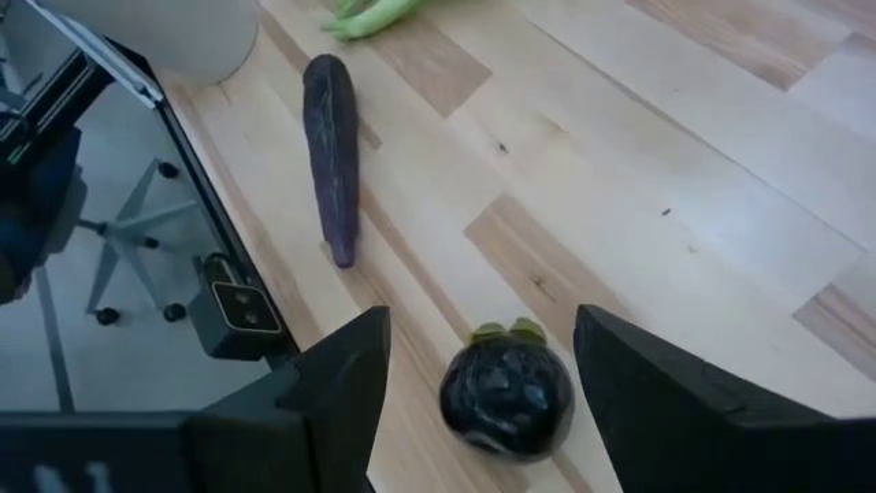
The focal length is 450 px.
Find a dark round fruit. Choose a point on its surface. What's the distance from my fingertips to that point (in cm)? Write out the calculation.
Where the fingertips would meet: pixel (488, 322), depth ~ 10.9 cm
Dark round fruit: pixel (507, 397), depth ~ 20.1 cm
Ahead = object depth - fingertip depth = 20.1 - 10.9 = 9.2 cm
Right of the fingertips ~ 1.7 cm
Down from the fingertips ~ 5.0 cm
Total distance = sqrt(ahead**2 + right**2 + down**2) = sqrt(9.2**2 + 1.7**2 + 5.0**2) = 10.6 cm
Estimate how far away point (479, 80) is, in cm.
31.6
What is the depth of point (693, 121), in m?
0.249
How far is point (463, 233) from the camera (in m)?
0.289
